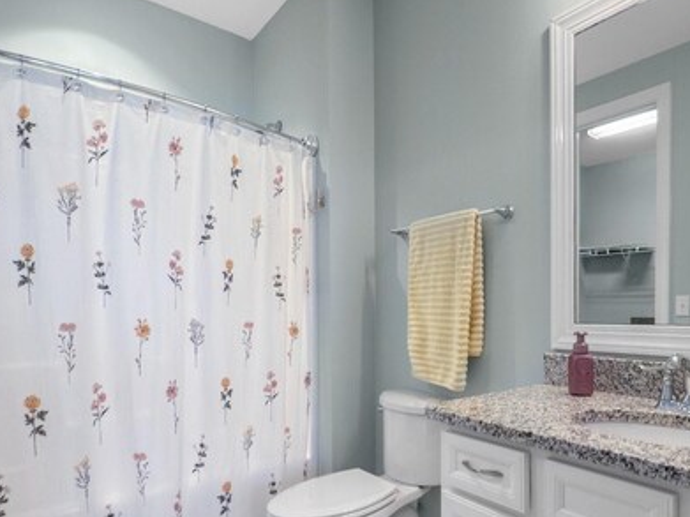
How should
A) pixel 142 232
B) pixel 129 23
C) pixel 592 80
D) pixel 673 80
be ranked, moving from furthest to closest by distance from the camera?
pixel 129 23
pixel 142 232
pixel 592 80
pixel 673 80

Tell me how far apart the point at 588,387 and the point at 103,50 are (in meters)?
2.64

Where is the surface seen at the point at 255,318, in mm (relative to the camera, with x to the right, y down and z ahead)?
(-344, 259, 1959)

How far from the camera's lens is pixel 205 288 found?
1873mm

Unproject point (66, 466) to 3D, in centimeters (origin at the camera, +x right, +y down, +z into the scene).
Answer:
(-87, 69, 161)

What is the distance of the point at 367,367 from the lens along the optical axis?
83.7 inches

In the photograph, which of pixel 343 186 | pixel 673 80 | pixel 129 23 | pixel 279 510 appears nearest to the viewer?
pixel 673 80

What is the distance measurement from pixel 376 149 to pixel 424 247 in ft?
2.26

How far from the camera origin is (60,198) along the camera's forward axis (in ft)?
5.54

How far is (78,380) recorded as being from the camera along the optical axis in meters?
1.65

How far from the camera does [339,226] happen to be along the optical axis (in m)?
2.13

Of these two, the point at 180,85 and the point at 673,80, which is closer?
the point at 673,80

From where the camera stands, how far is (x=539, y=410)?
987mm

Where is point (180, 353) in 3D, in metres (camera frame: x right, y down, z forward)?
(-0.58, 0.37, 1.80)

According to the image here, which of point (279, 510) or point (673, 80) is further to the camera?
point (279, 510)

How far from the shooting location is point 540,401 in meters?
1.08

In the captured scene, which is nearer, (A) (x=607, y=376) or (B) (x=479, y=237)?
(A) (x=607, y=376)

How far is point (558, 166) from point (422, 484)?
4.19ft

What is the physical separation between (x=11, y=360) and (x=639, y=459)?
1.74 m

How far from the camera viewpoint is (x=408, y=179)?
6.61 feet

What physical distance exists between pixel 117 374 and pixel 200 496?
561mm

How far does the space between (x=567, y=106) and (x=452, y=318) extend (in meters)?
0.80

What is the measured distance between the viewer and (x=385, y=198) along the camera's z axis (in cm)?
215
